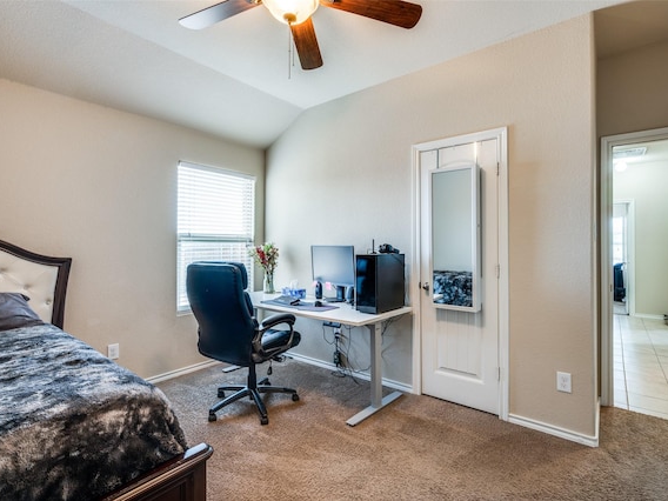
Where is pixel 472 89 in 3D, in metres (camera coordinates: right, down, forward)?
(1.04, -1.20, 2.61)

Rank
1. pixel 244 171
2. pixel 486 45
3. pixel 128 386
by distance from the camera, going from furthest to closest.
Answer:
pixel 244 171 → pixel 486 45 → pixel 128 386

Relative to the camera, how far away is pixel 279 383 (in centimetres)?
320

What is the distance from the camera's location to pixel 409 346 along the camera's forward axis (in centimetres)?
297

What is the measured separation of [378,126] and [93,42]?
2.18 meters

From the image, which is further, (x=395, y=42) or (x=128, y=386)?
(x=395, y=42)

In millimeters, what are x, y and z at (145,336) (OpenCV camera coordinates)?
(-1681, 772, 3203)

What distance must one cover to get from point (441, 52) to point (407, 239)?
145 centimetres

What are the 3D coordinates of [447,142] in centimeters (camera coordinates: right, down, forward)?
(89, -84, 272)

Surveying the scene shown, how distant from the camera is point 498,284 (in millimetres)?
2488

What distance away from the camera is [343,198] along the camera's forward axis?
3.43m

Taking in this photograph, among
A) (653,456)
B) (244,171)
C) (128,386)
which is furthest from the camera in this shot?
(244,171)

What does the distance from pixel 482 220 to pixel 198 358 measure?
296 centimetres

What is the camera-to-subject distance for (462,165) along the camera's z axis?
263 cm

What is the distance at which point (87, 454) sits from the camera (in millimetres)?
1073

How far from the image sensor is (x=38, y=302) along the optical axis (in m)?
2.55

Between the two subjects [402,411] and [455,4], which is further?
[402,411]

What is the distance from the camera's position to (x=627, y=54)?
8.45 ft

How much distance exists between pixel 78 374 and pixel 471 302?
90.8 inches

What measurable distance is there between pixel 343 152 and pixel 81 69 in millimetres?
2114

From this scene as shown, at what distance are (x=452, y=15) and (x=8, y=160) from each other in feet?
10.3

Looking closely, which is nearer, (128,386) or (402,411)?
(128,386)

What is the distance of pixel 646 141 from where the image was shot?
2540 millimetres
